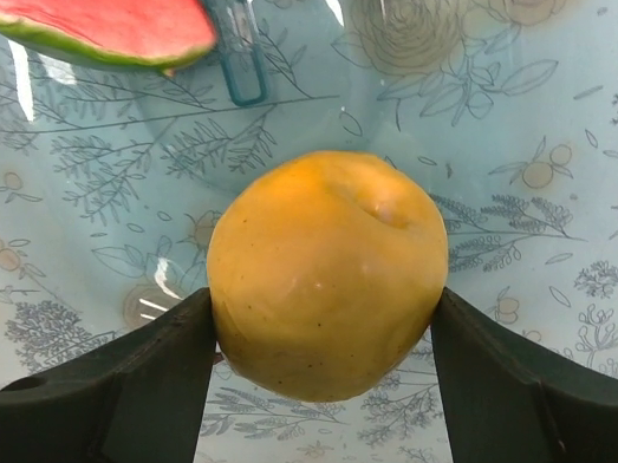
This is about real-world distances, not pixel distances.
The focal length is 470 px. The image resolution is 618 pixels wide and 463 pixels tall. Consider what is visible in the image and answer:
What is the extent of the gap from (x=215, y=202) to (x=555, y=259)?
0.471ft

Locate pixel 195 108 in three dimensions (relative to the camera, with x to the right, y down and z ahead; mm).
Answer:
(-44, -48, 183)

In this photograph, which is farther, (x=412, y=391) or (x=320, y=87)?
(x=412, y=391)

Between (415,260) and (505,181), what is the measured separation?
0.080 metres

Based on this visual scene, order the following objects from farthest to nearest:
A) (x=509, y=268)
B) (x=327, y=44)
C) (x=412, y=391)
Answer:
(x=412, y=391), (x=509, y=268), (x=327, y=44)

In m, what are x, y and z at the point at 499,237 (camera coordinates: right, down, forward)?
(0.078, 0.003, 0.186)

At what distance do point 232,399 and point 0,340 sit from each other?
0.126 meters

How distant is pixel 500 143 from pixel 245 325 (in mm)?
117

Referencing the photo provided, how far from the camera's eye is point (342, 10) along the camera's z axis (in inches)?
6.34

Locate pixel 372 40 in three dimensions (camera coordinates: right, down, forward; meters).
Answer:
(0.023, -0.067, 0.164)

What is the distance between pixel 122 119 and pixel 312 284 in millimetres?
122

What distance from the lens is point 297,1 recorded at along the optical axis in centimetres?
16.2

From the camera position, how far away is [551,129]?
0.546 ft

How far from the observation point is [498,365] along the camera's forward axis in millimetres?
89

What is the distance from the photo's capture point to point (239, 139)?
185 mm

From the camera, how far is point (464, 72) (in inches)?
6.42

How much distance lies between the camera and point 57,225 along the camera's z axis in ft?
0.701

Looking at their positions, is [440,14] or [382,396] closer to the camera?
[440,14]

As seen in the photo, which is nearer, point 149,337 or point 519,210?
point 149,337

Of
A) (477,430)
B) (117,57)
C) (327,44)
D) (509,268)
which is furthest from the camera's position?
(509,268)

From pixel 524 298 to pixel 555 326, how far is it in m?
0.021

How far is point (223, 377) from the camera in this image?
0.777 ft

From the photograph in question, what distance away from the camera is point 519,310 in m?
0.198
